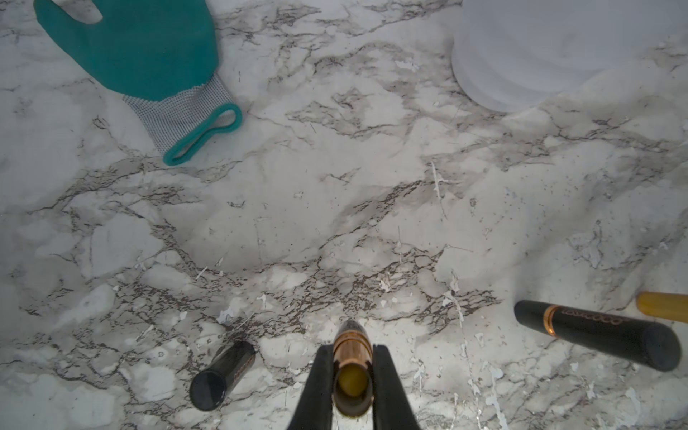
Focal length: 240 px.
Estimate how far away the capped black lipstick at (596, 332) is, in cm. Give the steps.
Physical size ≈ 2.0 cm
Edges: (592, 349), (603, 313)
Apparent size = sqrt((603 - 592)^2 + (349 - 313)^2) = 38 px
Depth = focal length * physical size / apparent size = 240 * 2.0 / 38 = 12.6 cm
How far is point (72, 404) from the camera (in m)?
0.164
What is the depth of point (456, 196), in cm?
19.8
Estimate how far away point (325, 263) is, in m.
0.185
